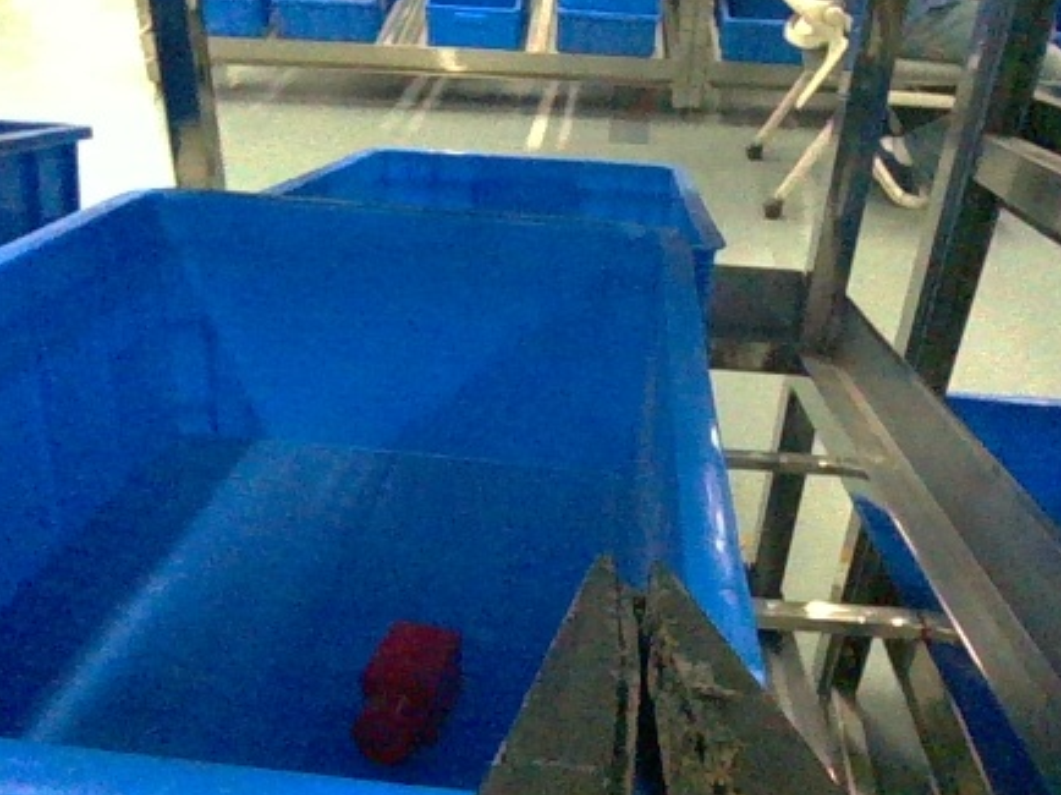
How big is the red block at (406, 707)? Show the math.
Actual size ≈ 5.9 cm
Edge pixels: (395, 765), (422, 626)
Size in the image = √((422 - 395)² + (765 - 626)²) = 142 px
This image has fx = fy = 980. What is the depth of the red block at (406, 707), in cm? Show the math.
Distance = focal length · actual size / size in the image = 980 · 5.9 / 142 = 40.7 cm
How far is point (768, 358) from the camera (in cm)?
101.9
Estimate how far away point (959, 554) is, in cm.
61.3
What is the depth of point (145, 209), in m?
0.57
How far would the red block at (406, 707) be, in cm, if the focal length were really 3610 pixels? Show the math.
Distance = focal length · actual size / size in the image = 3610 · 5.9 / 142 = 150.0 cm
